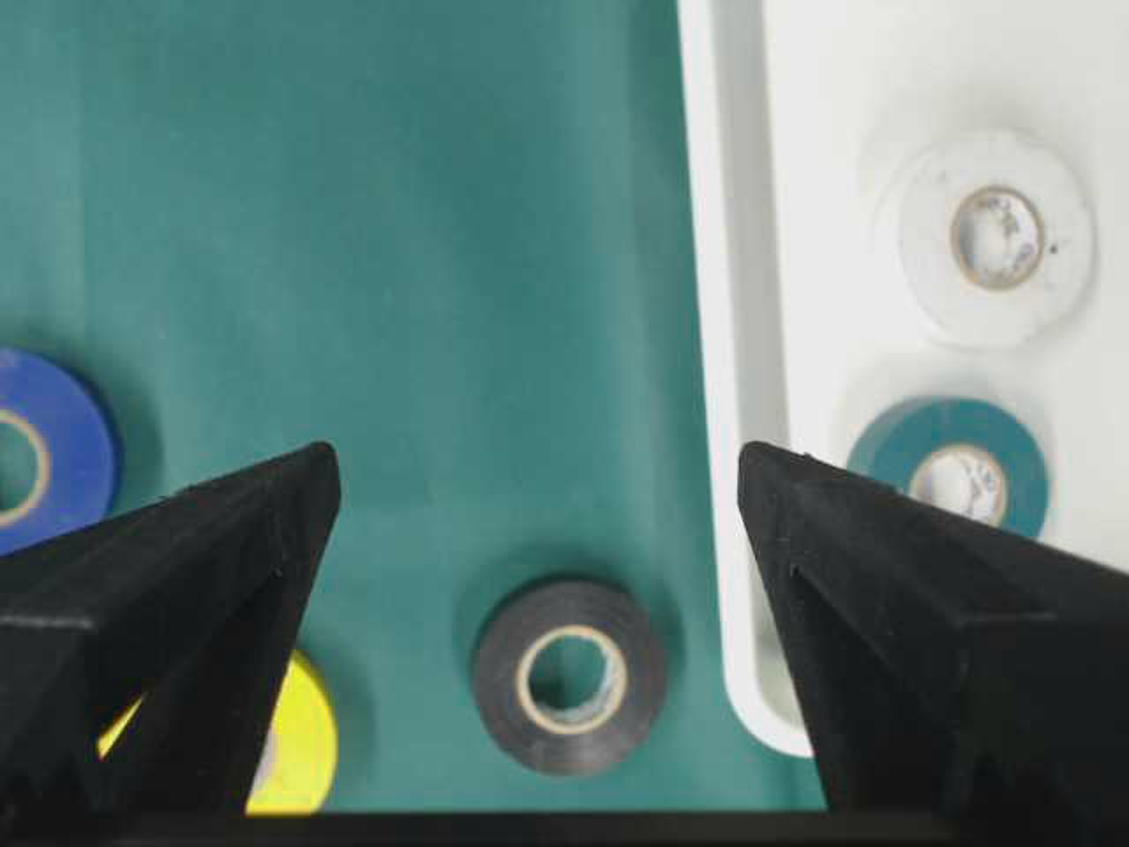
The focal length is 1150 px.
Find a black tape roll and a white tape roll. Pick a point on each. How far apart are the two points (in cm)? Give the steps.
Black tape roll: pixel (583, 740), depth ≈ 38.7 cm
White tape roll: pixel (994, 212), depth ≈ 41.3 cm
Gap across the image ≈ 23.6 cm
Depth gap = 41.3 - 38.7 = 2.6 cm
Total distance = √(gap across the image² + depth gap²) = √(23.6² + 2.6²) = 23.7 cm
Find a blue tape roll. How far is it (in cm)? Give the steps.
Location: (919, 431)
Edge pixels: (874, 423), (1047, 484)
Size in pixels = √((1047 - 874)² + (484 - 423)²) = 183 px
Actual size ≈ 6.5 cm
Distance from the camera = focal length × actual size / size in pixels = 1150 × 6.5 / 183 = 40.8 cm
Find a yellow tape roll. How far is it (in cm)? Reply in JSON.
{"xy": [300, 750], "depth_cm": 36.9}
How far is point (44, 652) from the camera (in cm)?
8.5
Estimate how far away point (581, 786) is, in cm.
40.3
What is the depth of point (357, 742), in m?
0.389
